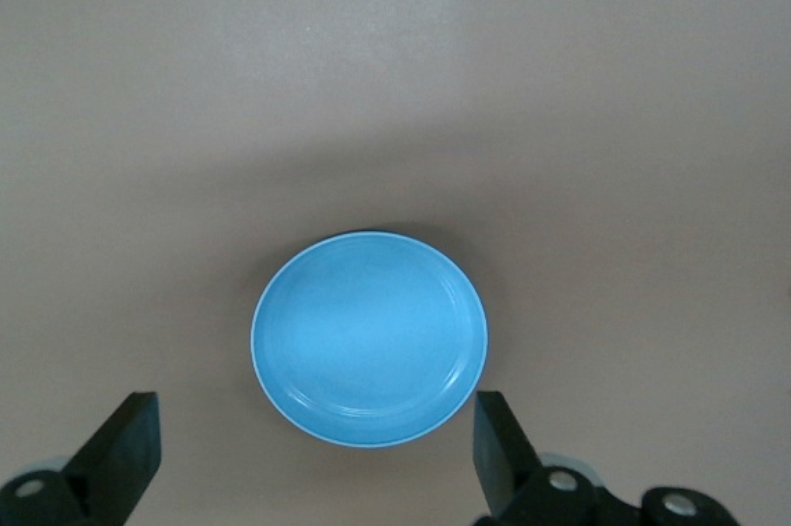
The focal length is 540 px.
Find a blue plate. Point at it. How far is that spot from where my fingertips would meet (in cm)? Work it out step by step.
Where the fingertips would meet: at (318, 404), depth: about 16.4 cm
Blue plate: at (370, 323), depth: about 46.9 cm
Forward = object depth - fingertip depth = 46.9 - 16.4 = 30.5 cm
Right of the fingertips: about 2.7 cm
Down from the fingertips: about 4.4 cm
Distance = sqrt(forward^2 + right^2 + down^2) = sqrt(30.5^2 + 2.7^2 + 4.4^2) = 30.9 cm
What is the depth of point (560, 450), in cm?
50.2
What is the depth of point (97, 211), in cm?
45.2
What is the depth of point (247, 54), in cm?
42.6
